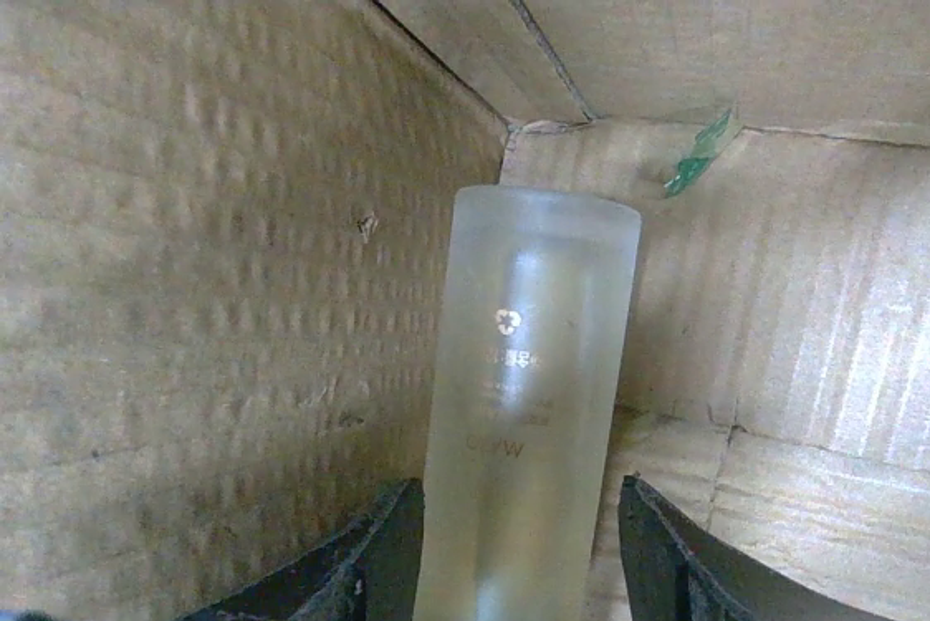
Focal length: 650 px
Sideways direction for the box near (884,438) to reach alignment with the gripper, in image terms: left.
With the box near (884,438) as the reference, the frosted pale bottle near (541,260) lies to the left in the picture.
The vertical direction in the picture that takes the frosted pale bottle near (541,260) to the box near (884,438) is down.
